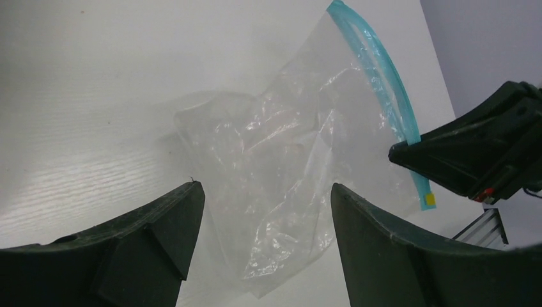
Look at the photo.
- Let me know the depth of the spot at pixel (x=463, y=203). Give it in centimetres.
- ~63.9 centimetres.
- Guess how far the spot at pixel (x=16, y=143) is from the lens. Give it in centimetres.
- ~25.1 centimetres.
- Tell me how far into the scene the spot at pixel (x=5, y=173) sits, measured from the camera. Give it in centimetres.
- ~24.4 centimetres.
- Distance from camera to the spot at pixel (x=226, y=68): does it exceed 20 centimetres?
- Yes.
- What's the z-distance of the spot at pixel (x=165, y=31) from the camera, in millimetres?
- ~342 millimetres.
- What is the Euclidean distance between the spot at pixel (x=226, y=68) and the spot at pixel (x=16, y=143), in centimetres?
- ~23.8 centimetres.
